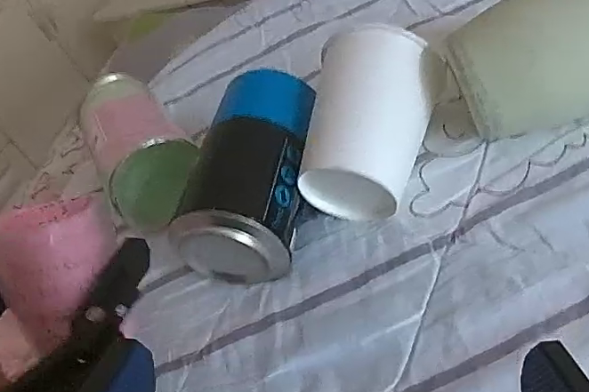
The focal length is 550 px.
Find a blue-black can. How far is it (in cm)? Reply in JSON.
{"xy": [234, 226], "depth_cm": 25.7}
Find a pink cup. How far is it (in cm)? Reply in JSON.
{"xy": [45, 254], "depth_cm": 20.3}
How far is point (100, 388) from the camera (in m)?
0.093
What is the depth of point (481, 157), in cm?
29.2
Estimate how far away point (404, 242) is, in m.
0.274
